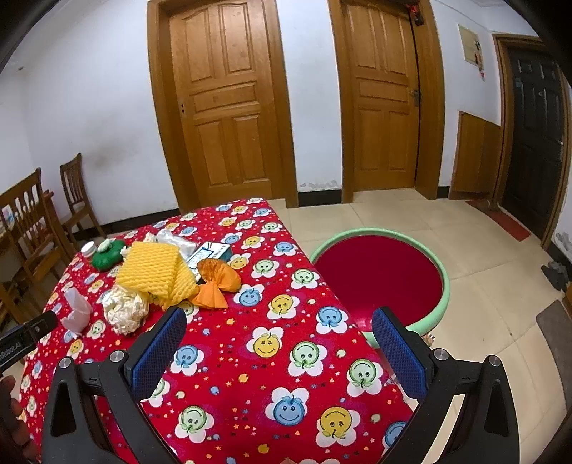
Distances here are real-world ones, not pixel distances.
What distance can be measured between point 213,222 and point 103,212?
202.0 centimetres

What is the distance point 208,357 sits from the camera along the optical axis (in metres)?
0.195

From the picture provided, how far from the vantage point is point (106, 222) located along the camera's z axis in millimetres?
1706

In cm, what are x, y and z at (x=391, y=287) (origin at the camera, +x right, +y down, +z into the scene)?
(23.7, 9.5, 42.9)

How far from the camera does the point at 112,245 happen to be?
14.71 inches

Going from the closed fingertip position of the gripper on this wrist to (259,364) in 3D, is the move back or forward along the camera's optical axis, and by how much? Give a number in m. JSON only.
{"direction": "forward", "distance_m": 0.057}

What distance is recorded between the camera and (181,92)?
1.326 metres

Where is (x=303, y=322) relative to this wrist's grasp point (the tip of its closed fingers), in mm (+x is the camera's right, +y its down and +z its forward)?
(22, 46, 93)

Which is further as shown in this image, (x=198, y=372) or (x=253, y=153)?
(x=253, y=153)

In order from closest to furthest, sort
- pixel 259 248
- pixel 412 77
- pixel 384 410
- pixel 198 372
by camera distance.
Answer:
pixel 384 410 → pixel 198 372 → pixel 259 248 → pixel 412 77

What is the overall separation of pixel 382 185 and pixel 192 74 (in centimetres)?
193.8

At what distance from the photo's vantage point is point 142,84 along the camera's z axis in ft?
3.528

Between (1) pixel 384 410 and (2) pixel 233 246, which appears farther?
(2) pixel 233 246

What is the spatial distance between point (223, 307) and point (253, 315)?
0.039 m

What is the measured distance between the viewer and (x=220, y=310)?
249mm

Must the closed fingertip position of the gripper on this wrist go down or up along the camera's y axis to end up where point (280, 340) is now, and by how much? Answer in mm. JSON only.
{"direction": "down", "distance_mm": 61}

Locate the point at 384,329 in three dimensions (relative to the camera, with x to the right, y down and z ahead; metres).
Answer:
(0.049, 0.041, 0.092)

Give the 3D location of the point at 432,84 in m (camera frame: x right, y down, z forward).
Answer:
(1.275, -1.349, 1.148)

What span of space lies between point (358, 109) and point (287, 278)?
1.760 meters

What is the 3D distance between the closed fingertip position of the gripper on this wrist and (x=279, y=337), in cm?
10.0

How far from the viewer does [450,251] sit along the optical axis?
1.094 metres

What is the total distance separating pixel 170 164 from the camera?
58.29 inches

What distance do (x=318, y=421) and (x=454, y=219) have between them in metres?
1.896

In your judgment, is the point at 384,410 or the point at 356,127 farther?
the point at 356,127

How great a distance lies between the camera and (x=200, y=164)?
1.695 meters

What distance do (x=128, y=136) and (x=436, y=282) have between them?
200.9cm

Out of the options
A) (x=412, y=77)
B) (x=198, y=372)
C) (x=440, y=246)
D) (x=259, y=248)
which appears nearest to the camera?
(x=198, y=372)
